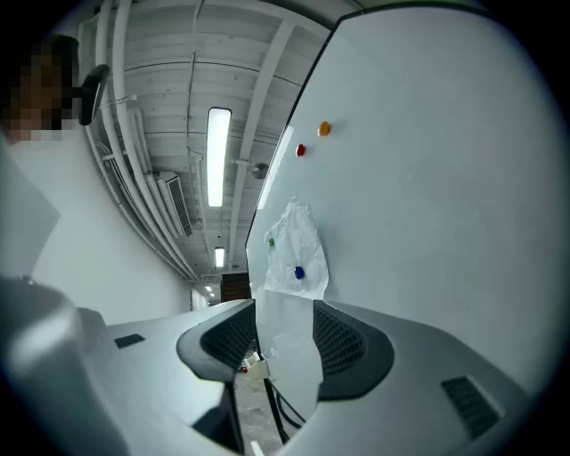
The surface at column 202, row 207 — depth, in metres? Round it.
~1.8 m
Along the viewing direction, how far away is the surface at column 219, row 207, in metres? Round it.
~2.1 m
What distance separates the surface at column 220, row 155 from the camera, in metres? Round it.
~1.2 m
Tell me which of the surface at column 191, row 156 and the surface at column 219, row 248 is more distant from the lens.
the surface at column 219, row 248
Q: distance between the surface at column 220, row 155 and the surface at column 191, row 156, in metres? Round it.
~0.5 m
distance from camera to the surface at column 259, row 128, in metres? Round it.
~1.3 m
What's the camera's distance to the surface at column 242, row 142, in metres? Round it.
~1.3 m
